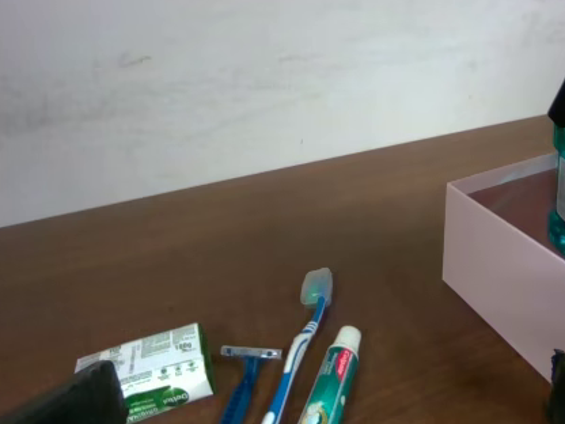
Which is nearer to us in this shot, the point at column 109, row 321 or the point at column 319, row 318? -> The point at column 319, row 318.
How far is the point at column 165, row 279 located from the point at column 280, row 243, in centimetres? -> 11.8cm.
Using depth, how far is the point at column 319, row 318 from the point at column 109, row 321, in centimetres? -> 18.8cm.
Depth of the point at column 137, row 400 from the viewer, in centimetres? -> 29.2cm.
